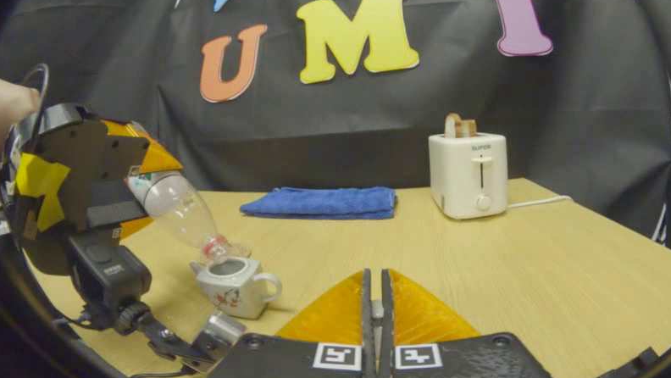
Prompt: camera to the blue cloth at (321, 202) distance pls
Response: 61.2 cm.

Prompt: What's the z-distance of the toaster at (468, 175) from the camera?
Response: 42.4 cm.

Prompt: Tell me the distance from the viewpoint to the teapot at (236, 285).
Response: 23.7 cm.

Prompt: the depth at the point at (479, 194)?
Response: 42.7 cm.

